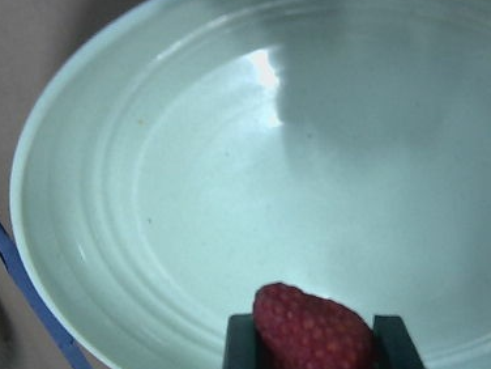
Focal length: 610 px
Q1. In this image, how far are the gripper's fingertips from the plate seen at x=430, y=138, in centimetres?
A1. Approx. 6.4 cm.

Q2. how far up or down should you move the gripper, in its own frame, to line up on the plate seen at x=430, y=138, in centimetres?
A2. Up 5.2 cm.

